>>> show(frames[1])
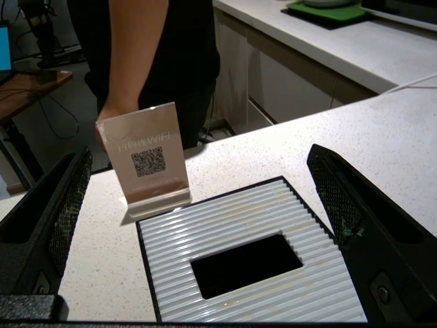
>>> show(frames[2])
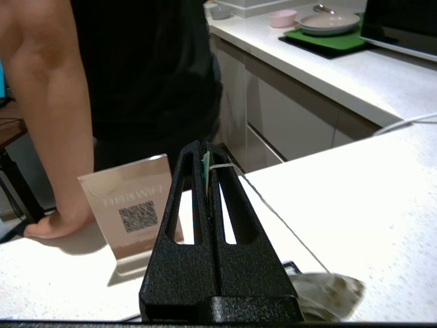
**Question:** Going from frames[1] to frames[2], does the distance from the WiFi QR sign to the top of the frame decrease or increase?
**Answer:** increase

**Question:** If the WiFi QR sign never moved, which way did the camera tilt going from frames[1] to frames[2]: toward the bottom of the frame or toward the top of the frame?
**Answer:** toward the top of the frame

